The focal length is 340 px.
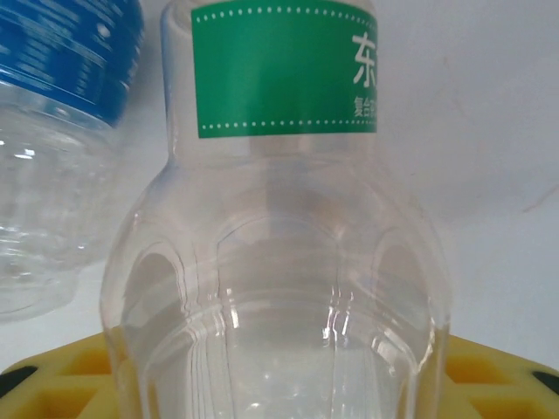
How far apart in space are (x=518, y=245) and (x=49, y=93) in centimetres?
18.6

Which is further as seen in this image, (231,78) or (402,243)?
(402,243)

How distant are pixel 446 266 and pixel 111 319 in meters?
0.146

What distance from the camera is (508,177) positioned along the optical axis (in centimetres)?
14.8

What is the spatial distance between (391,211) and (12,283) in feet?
0.559

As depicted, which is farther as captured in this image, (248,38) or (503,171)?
(503,171)

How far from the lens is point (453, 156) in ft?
0.489

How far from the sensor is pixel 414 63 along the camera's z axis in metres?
0.150

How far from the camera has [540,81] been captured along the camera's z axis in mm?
149

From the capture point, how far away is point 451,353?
0.225 ft

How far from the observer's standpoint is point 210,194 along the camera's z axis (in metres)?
0.147

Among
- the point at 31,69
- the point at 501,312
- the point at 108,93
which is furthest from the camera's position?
the point at 501,312

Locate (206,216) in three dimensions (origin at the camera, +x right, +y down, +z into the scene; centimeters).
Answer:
(-3.0, 0.3, 14.5)

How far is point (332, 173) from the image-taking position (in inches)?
5.88

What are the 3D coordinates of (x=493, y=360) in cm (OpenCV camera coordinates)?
(4.1, 2.9, 6.5)

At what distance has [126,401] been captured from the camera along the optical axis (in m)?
0.058

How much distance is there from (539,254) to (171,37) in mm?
186

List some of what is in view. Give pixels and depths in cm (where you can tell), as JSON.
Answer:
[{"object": "clear green-labelled bottle", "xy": [279, 263]}, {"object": "blue-labelled bottle", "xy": [52, 131], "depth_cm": 15.1}]
